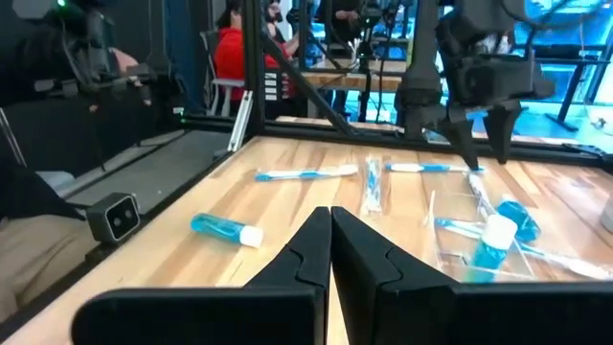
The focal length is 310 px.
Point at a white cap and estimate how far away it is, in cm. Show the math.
Position in the image: (501, 226)
Edge pixels: (494, 246), (504, 217)
Apparent size = sqrt((504 - 494)^2 + (246 - 217)^2) = 31 px
Physical size: about 2.5 cm
Distance = focal length * physical size / apparent size = 310 * 2.5 / 31 = 25.0 cm
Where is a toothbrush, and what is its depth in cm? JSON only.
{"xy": [348, 169], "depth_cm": 57.9}
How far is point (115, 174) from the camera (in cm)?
240.9
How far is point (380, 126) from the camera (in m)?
0.814
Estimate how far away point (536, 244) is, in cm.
38.8
